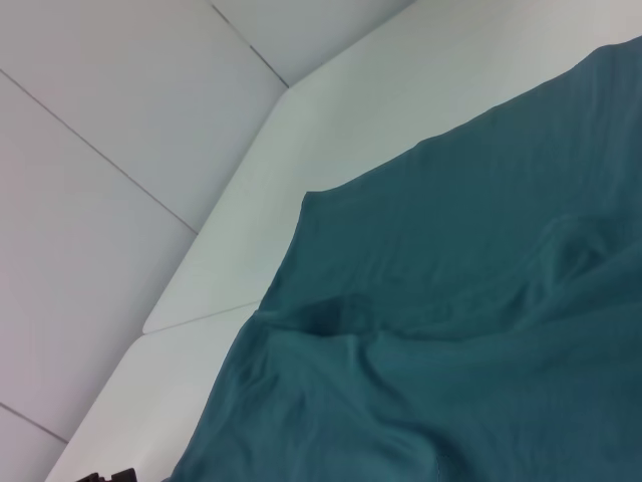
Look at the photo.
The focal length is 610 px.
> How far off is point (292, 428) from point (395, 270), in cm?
15.7 cm
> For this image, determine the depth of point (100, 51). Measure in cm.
97.0 cm
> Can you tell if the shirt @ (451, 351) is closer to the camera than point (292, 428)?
yes
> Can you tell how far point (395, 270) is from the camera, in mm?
529 mm
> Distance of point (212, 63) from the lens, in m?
1.110 m
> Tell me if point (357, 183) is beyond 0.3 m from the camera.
yes
